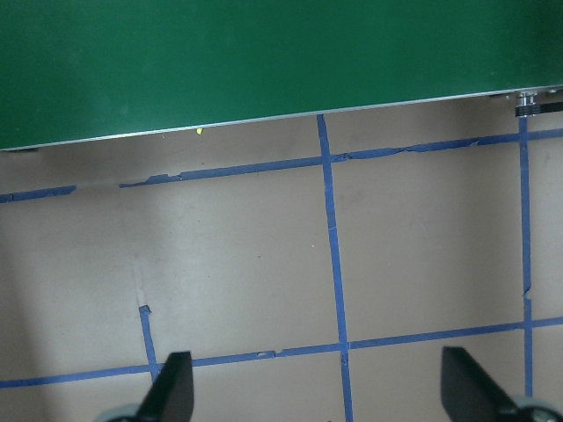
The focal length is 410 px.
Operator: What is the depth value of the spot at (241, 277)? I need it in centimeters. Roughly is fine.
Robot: 51 centimeters
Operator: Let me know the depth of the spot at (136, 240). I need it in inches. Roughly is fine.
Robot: 20 inches
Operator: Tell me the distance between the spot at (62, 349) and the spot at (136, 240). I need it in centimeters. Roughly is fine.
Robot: 18 centimeters
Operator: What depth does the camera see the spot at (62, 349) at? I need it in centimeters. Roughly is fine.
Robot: 52 centimeters
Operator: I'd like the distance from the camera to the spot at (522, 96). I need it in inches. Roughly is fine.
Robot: 17 inches
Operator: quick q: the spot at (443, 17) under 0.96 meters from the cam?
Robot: yes
